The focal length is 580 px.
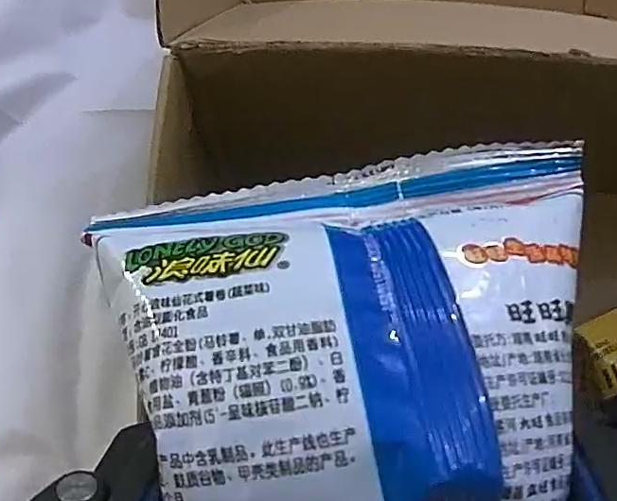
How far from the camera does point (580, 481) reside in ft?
0.25

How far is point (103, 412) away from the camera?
9.55 inches

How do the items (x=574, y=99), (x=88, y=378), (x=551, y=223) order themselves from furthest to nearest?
(x=88, y=378)
(x=574, y=99)
(x=551, y=223)

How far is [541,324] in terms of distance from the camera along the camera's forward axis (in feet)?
0.29

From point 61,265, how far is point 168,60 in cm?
16.3

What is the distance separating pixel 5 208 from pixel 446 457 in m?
0.30

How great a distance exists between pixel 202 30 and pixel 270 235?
0.370 ft

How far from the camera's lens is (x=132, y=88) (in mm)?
354

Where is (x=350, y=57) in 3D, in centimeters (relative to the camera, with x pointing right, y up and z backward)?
(1.2, 5.6, -16.3)

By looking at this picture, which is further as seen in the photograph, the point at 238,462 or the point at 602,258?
the point at 602,258

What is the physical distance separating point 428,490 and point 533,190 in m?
0.06

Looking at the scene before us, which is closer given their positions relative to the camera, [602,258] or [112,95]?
[602,258]

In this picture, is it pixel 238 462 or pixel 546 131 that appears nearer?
pixel 238 462

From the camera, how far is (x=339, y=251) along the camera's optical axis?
9.0 cm

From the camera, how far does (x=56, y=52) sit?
0.36m

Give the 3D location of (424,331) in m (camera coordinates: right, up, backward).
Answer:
(0.017, -0.012, -0.083)

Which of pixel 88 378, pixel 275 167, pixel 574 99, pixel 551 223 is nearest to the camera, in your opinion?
pixel 551 223

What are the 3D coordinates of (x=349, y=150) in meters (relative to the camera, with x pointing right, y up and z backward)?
(0.015, 0.037, -0.214)

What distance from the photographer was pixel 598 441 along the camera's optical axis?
8.3 centimetres

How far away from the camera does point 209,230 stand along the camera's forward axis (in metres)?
0.10

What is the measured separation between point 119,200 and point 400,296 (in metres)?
0.25

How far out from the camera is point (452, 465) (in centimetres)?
7.4

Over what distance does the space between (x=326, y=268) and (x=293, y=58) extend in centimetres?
9.5
